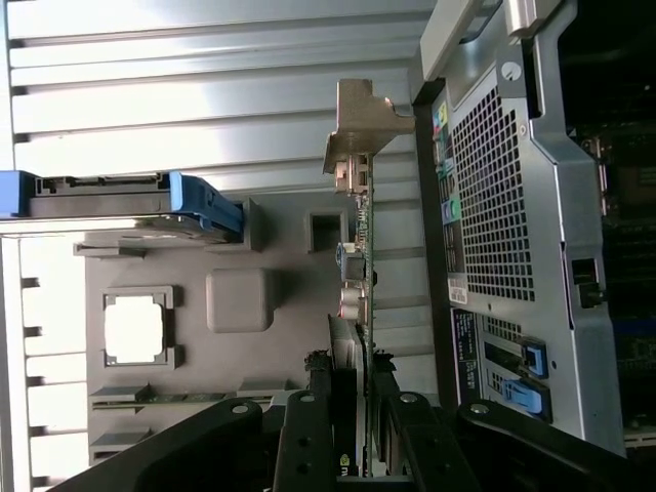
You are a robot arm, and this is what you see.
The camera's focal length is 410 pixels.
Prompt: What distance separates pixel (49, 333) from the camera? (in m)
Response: 0.329 m.

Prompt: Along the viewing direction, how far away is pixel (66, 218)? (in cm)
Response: 17.5 cm.

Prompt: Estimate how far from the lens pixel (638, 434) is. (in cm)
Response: 29.5 cm.

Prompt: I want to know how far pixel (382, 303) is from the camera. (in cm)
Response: 32.9 cm.

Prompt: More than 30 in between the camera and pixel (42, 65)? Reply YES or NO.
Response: NO.

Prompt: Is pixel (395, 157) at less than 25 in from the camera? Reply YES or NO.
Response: YES.

